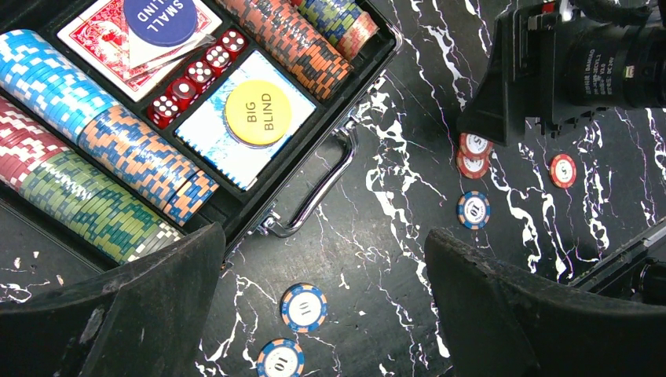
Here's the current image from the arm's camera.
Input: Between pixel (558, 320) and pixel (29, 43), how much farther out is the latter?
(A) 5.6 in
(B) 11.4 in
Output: A
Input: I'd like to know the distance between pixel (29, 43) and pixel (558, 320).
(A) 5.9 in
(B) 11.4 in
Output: B
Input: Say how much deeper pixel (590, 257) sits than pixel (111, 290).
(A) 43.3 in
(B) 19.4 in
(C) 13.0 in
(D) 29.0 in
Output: C
